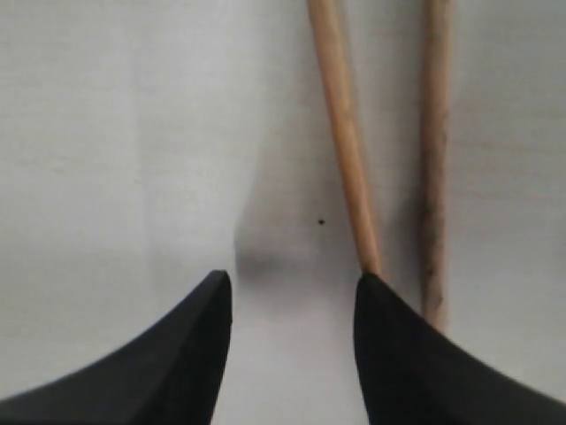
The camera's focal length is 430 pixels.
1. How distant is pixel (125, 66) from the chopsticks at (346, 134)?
approximately 5.5 centimetres
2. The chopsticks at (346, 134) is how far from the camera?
approximately 10.5 centimetres
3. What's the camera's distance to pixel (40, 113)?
approximately 11.3 centimetres
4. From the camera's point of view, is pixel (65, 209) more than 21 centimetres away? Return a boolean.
false
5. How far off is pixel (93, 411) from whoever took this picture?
approximately 5.4 centimetres
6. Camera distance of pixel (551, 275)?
approximately 11.7 centimetres
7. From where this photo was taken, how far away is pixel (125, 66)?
approximately 10.5 centimetres
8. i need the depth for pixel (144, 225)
approximately 12.6 centimetres
